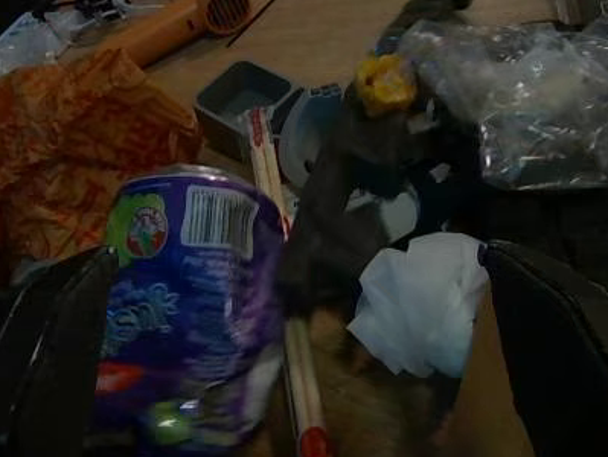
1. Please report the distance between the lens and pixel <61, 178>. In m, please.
0.28 meters.
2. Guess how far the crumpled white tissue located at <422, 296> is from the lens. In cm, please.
19 centimeters.
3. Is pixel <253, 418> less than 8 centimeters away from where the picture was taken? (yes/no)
No.
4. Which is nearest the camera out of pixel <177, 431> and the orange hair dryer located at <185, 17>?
Pixel <177, 431>.
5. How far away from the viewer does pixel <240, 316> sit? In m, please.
0.20 meters.
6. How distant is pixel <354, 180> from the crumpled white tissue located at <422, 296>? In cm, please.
7 centimeters.
